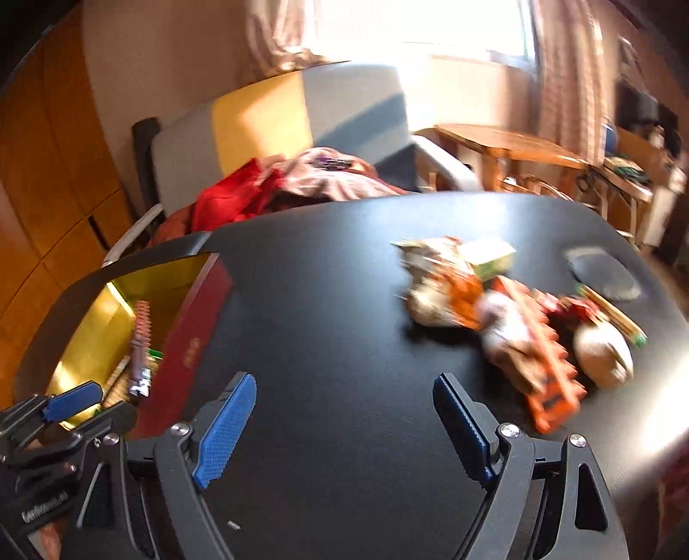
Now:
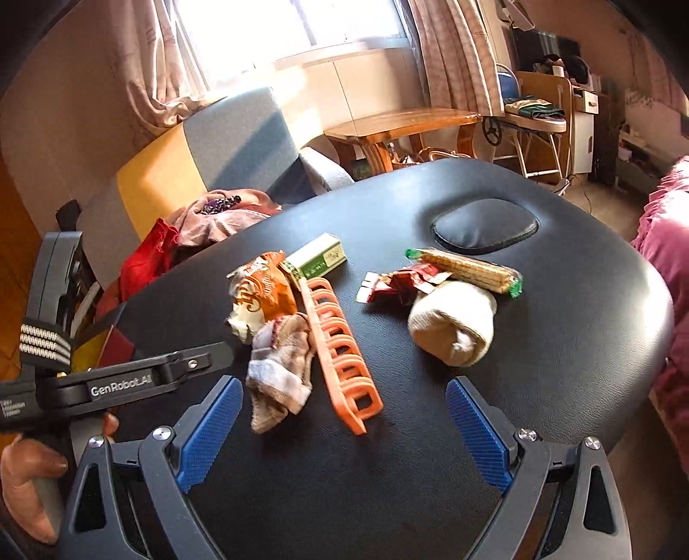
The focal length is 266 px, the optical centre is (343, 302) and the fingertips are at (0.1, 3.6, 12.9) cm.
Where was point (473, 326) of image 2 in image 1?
[626, 361]
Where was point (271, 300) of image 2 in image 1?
[461, 286]
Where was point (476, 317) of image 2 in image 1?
[625, 356]
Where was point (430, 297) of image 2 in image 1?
[600, 330]
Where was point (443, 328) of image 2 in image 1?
[608, 358]
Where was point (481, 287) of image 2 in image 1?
[620, 332]
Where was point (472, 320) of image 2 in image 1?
[625, 358]
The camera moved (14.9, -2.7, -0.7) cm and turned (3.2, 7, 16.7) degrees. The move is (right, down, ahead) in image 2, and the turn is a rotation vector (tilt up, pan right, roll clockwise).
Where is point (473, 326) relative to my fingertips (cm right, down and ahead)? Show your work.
In image 1: (626, 361)
Lens distortion: too large to triangulate
Depth ~ 15.8 cm
Right of the camera ~ 8.4 cm
Down from the camera ~ 1.6 cm
From the fingertips = (right, down, depth) - fingertips = (8.4, 1.6, 15.8) - (0.1, 3.6, 12.9) = (8.3, -2.0, 2.9) cm
Would closing now pinch that exact spot? no
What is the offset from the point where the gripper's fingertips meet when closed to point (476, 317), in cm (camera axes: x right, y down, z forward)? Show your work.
In image 1: (625, 356)
Lens distortion: too large to triangulate
Depth ~ 16.5 cm
Right of the camera ~ 9.0 cm
Down from the camera ~ 1.0 cm
From the fingertips = (right, down, depth) - fingertips = (9.0, 1.0, 16.5) - (0.1, 3.6, 12.9) = (8.9, -2.6, 3.6) cm
Would closing now pinch that exact spot? no
